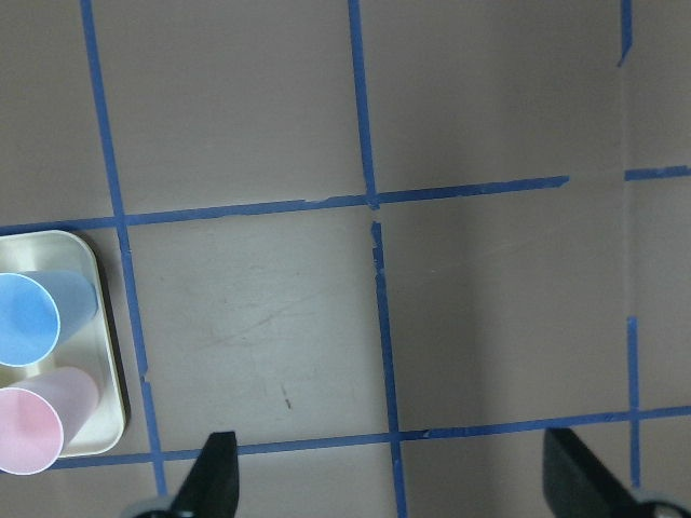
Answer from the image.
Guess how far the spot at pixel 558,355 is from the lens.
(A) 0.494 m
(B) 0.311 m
A
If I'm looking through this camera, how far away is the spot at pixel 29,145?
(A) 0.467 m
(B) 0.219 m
A
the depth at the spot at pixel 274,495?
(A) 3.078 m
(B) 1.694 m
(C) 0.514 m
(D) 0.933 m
C
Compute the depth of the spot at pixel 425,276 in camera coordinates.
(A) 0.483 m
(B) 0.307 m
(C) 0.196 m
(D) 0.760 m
A
